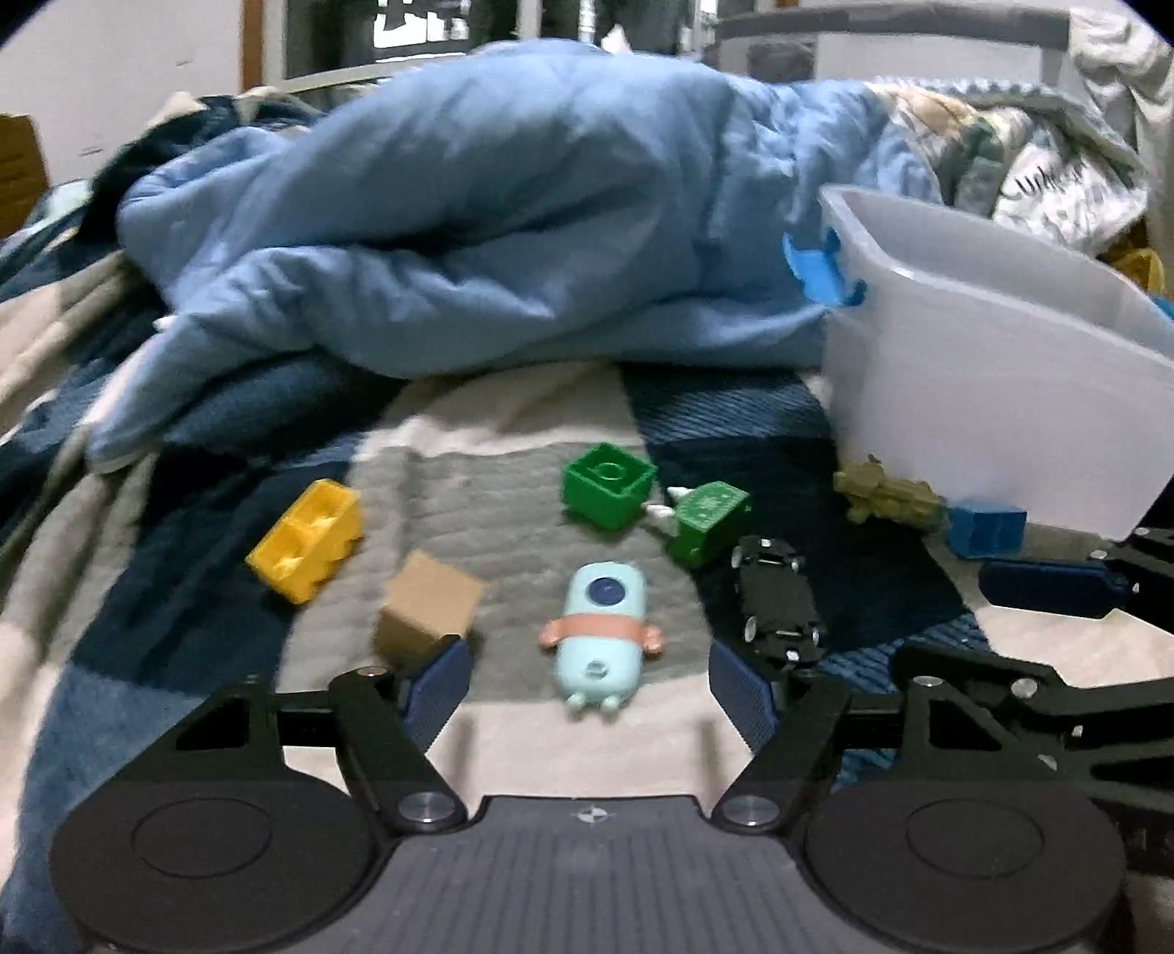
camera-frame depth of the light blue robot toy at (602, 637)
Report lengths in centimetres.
18.7
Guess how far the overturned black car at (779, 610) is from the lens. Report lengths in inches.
7.5
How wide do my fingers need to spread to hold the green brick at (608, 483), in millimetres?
37
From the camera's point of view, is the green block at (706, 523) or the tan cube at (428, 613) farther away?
green block
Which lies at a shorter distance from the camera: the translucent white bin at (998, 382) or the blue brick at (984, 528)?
translucent white bin
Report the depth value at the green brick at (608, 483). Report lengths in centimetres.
24.0
